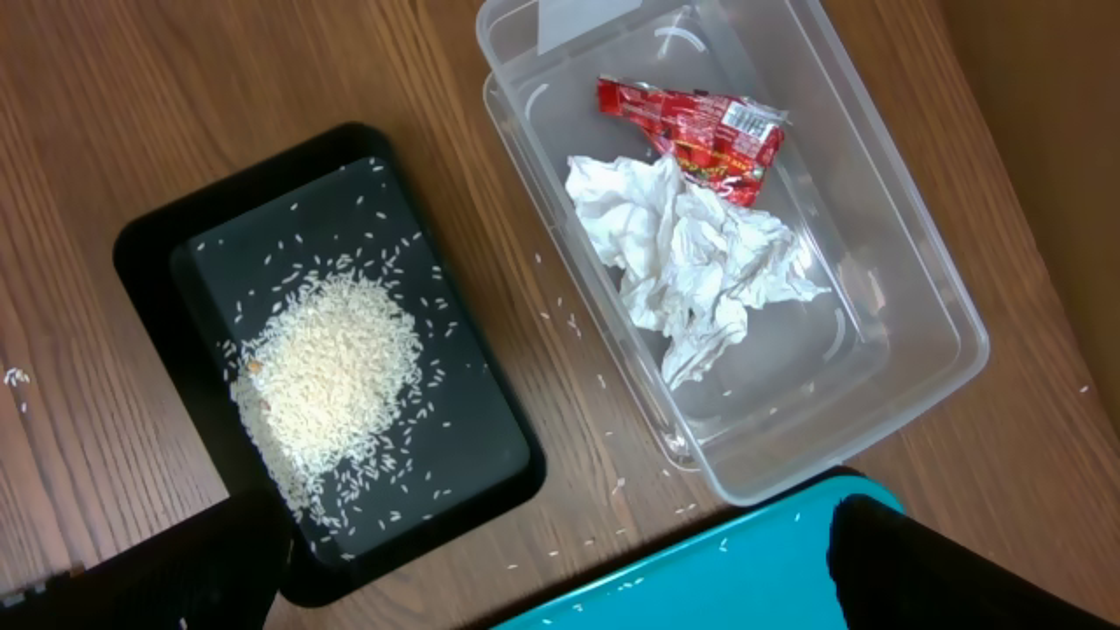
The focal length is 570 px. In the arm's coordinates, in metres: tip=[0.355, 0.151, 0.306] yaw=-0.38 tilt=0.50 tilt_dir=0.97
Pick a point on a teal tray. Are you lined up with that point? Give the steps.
Teal tray: at (741, 578)
Spot straight below the gripper: (509, 379)
Error right in the image ≈ 0.170 m
Error up in the image ≈ -0.145 m
Image right, in the arm's axes = (cos(yaw), sin(yaw)) = (cos(-0.38), sin(-0.38)) = (0.929, -0.371)
Image up, in the arm's axes = (-sin(yaw), cos(yaw)) = (0.371, 0.929)
Move = error right × image right + error up × image up = 0.170 × (0.929, -0.371) + (-0.145) × (0.371, 0.929) = (0.104, -0.198) m
Target = tip + move = (0.355, 0.151) + (0.104, -0.198) = (0.459, -0.047) m
Length of the move = √(0.104² + (-0.198)²) = 0.224 m
Lined up (within 0.02 m)? 0.224 ≥ 0.02, so no
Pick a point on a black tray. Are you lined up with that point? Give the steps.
Black tray: at (216, 233)
Spot straight below the gripper: (509, 379)
Error right in the image ≈ -0.203 m
Error up in the image ≈ 0.101 m
Image right, in the arm's axes = (cos(yaw), sin(yaw)) = (cos(-0.38), sin(-0.38)) = (0.929, -0.371)
Image up, in the arm's axes = (-sin(yaw), cos(yaw)) = (0.371, 0.929)
Move = error right × image right + error up × image up = -0.203 × (0.929, -0.371) + 0.101 × (0.371, 0.929) = (-0.151, 0.169) m
Target = tip + move = (0.355, 0.151) + (-0.151, 0.169) = (0.204, 0.320) m
Length of the move = √((-0.151)² + 0.169²) = 0.227 m
Lined up (within 0.02 m)? 0.227 ≥ 0.02, so no
